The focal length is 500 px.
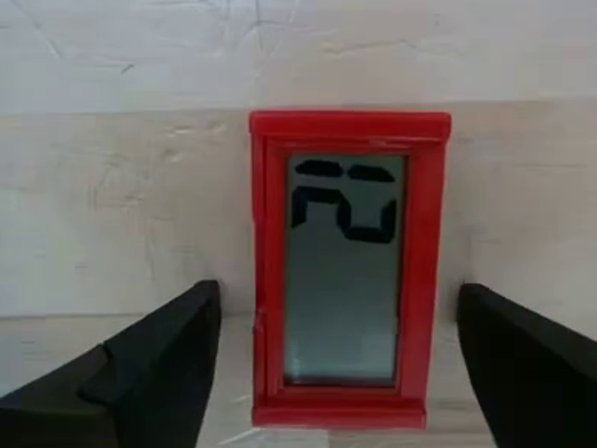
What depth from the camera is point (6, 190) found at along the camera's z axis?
96 mm

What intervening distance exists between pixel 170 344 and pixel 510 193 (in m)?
0.068

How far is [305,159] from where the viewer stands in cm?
9.0

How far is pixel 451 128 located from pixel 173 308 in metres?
0.061

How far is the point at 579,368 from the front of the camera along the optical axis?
0.226 ft

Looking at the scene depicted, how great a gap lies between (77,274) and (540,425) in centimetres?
8.7

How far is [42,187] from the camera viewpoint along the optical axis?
95mm

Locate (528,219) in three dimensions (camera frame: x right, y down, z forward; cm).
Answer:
(4.5, -0.1, 9.9)

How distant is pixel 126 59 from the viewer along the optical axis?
9.0 centimetres

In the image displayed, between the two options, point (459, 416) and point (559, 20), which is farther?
point (459, 416)

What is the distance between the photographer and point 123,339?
7.7cm

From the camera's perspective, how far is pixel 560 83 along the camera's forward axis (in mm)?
92

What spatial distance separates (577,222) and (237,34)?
2.94 inches

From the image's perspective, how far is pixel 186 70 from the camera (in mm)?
90

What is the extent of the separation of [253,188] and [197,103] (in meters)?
0.019

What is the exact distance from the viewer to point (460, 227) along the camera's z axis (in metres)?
0.099

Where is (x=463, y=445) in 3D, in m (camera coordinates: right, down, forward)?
(0.037, 0.049, 0.112)

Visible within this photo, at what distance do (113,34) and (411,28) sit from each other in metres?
0.053

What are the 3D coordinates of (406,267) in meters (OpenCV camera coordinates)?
(0.020, 0.008, 0.094)
